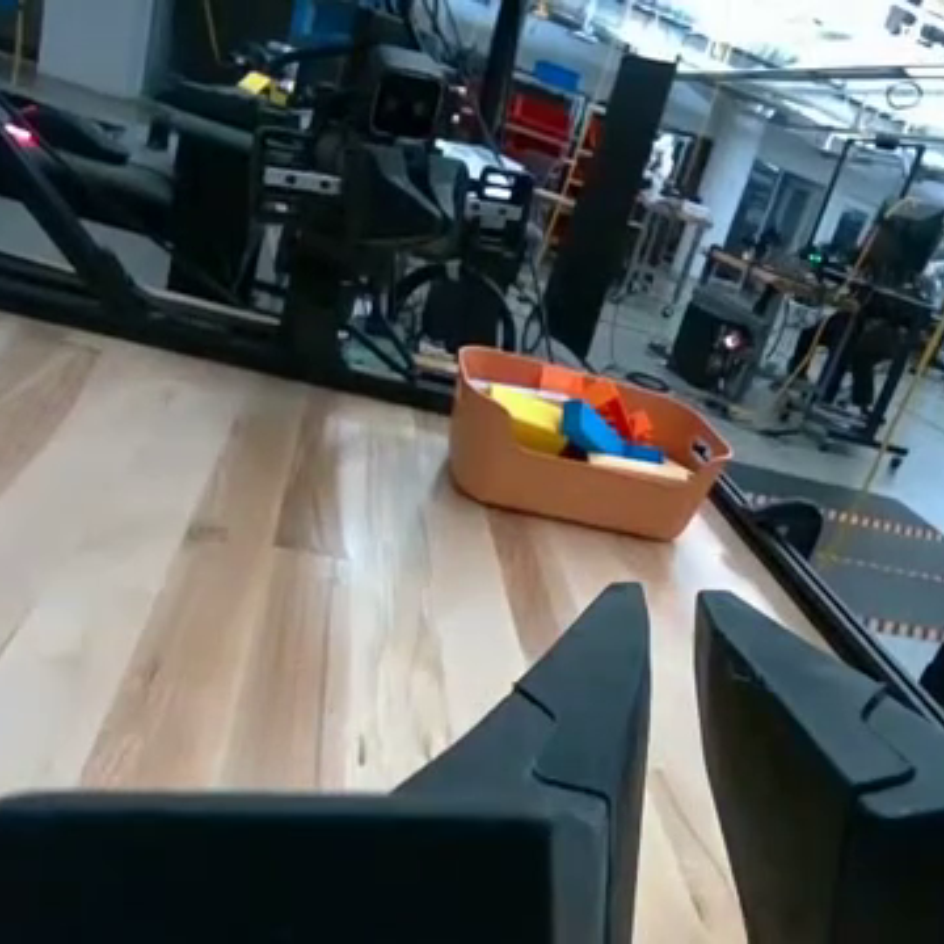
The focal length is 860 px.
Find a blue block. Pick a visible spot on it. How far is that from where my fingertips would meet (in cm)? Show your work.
Where the fingertips would meet: pixel (677, 624), depth ≈ 10.9 cm
Blue block: pixel (588, 431), depth ≈ 59.9 cm
Ahead = object depth − fingertip depth = 59.9 − 10.9 = 49.0 cm
Right of the fingertips ≈ -1.5 cm
Down from the fingertips ≈ -5.2 cm
Distance = √(ahead² + right² + down²) = √(49.0² + (-1.5)² + (-5.2)²) = 49.3 cm
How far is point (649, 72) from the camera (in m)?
3.739
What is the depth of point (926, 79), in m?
4.979
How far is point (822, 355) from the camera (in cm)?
513.6
